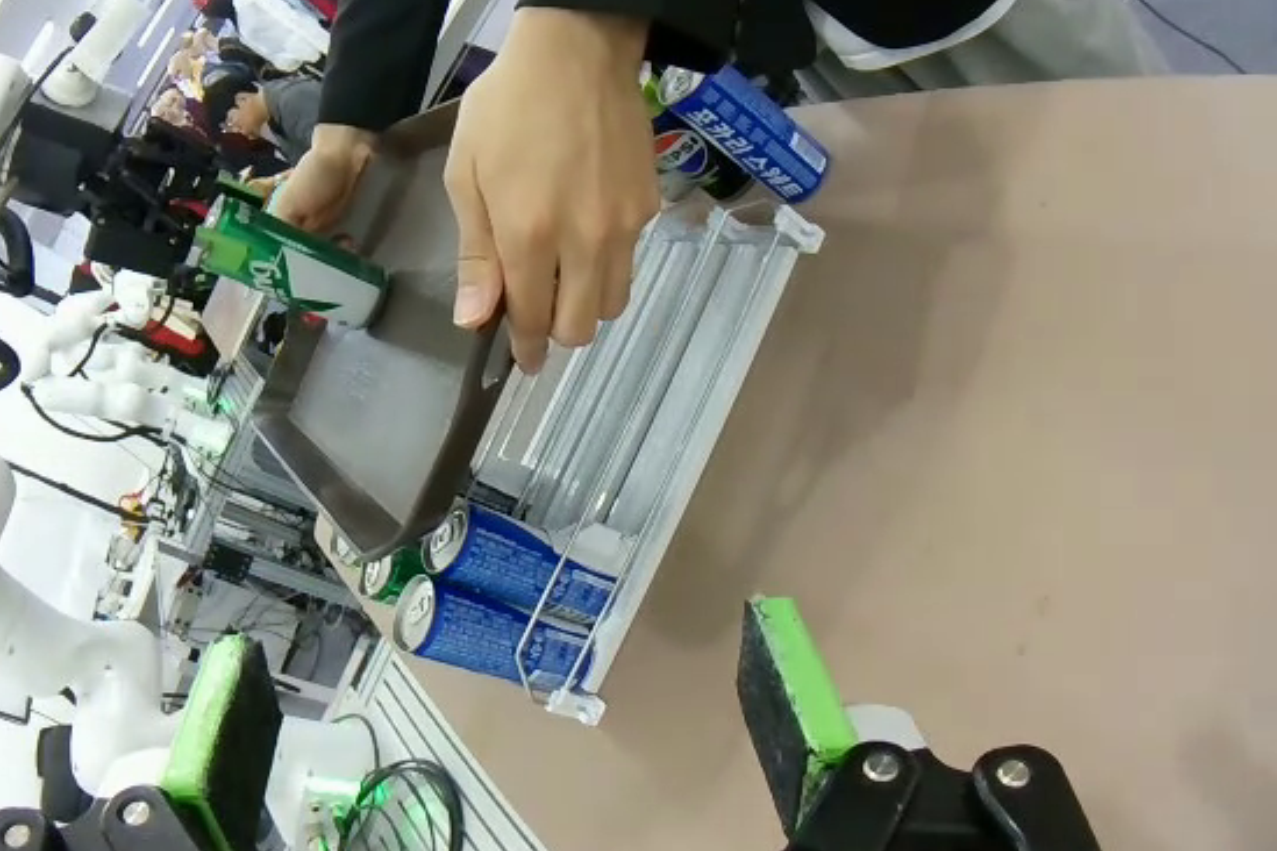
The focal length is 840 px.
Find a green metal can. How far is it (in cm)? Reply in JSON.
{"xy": [245, 242], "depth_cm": 51.6}
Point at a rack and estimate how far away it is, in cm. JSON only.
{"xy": [601, 442], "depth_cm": 66.7}
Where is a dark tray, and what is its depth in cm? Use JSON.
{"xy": [373, 417], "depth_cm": 55.6}
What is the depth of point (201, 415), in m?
2.540
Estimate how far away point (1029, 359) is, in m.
0.396
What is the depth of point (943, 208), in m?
0.482
